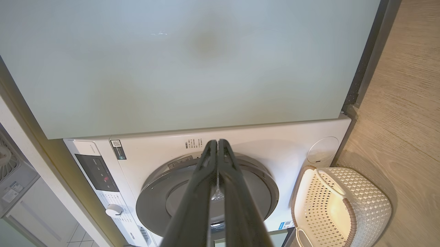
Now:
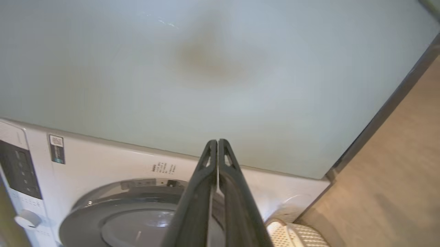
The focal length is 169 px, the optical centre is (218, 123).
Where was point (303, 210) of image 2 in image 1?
[334, 153]
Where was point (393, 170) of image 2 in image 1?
[406, 85]
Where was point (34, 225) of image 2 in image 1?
[119, 213]
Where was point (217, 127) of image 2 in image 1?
[222, 97]
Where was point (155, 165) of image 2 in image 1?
[186, 143]
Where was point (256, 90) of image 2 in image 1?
[241, 56]
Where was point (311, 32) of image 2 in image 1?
out of view
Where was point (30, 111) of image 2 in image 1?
[93, 127]
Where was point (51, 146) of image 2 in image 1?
[113, 148]
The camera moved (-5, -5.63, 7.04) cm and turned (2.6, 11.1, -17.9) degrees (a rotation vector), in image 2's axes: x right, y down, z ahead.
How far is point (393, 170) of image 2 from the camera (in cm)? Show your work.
Match in image 1: (406, 85)
Lens distortion: too large to triangulate
Estimated depth ~ 38.0 cm
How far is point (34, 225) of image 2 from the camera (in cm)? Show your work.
Match in image 1: (119, 213)
Lens distortion: too large to triangulate
Estimated depth ~ 38.5 cm
